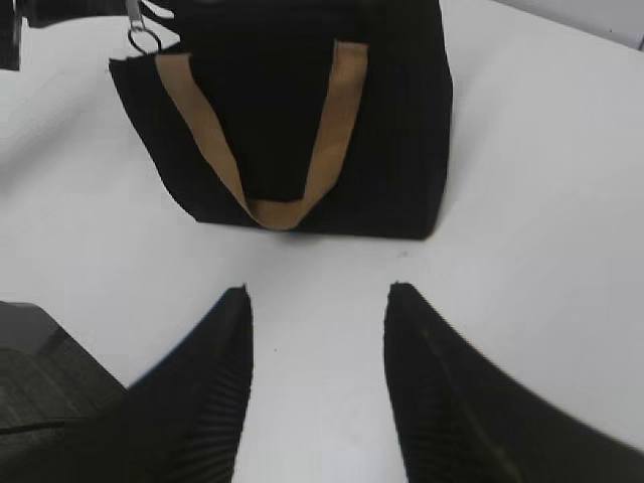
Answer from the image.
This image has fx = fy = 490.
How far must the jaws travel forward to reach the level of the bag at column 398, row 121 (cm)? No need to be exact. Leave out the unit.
25

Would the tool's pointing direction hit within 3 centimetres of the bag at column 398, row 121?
no

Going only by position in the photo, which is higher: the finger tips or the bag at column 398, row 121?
the bag at column 398, row 121

